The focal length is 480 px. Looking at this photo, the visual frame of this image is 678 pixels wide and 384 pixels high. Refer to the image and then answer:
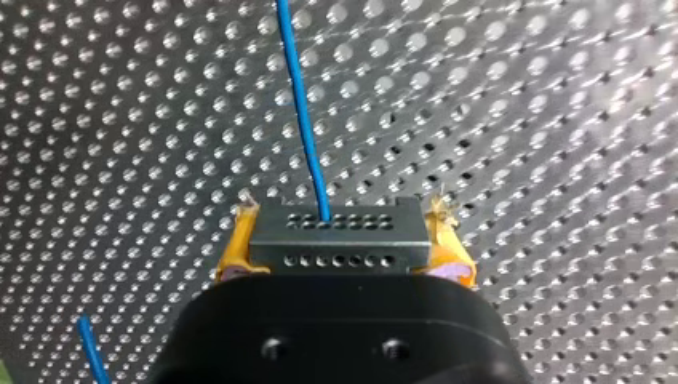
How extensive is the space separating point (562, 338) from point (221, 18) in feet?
0.937

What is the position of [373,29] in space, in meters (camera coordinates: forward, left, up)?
(0.258, -0.017, 0.094)

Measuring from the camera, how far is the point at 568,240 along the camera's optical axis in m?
0.282

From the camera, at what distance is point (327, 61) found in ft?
0.884

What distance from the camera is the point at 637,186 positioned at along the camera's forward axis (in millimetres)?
263

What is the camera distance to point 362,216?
0.120 m

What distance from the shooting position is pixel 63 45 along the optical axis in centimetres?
30.2

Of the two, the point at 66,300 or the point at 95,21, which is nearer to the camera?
the point at 95,21

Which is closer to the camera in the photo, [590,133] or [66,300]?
[590,133]

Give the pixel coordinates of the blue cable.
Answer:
[301, 103]

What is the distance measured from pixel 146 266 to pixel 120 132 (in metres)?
0.103

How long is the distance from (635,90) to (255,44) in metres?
0.203

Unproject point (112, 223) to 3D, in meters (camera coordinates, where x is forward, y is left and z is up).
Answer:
(0.351, 0.166, -0.013)

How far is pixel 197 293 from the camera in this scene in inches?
14.16

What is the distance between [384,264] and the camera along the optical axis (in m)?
0.111

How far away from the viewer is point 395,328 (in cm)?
7.7

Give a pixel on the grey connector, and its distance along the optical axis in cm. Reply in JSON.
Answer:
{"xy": [336, 245], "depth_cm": 11.0}

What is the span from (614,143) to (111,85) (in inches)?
11.71

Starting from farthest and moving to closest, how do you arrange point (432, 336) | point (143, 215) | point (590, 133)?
point (143, 215) > point (590, 133) > point (432, 336)
